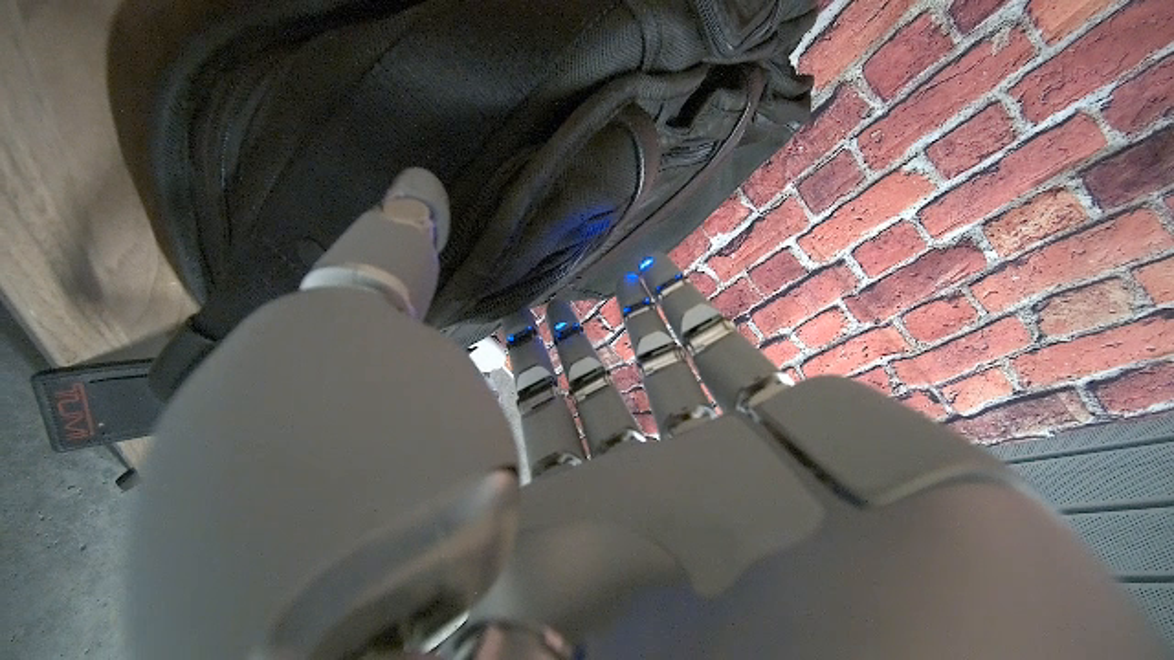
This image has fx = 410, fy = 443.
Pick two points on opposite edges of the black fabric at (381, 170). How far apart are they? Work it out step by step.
Physical span: about 43.7 cm
Edges: (131, 170), (753, 170)
Span in the image = 753 - 131 = 622 px
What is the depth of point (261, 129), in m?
0.14
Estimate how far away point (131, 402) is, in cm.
24.8
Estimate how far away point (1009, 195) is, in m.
0.55
